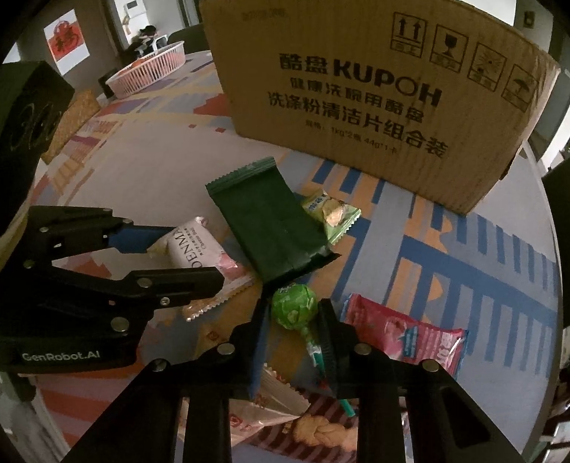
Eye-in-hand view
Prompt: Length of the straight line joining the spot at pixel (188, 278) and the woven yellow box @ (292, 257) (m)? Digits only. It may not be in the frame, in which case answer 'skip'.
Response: skip

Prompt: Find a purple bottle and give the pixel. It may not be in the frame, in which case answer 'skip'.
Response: skip

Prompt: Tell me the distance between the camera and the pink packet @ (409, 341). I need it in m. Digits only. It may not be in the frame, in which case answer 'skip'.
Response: 0.097

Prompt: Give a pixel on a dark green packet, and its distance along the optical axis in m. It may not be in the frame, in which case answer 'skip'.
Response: (271, 225), 0.141 m

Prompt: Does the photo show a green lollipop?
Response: yes

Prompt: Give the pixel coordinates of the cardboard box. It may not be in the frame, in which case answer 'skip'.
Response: (364, 91)

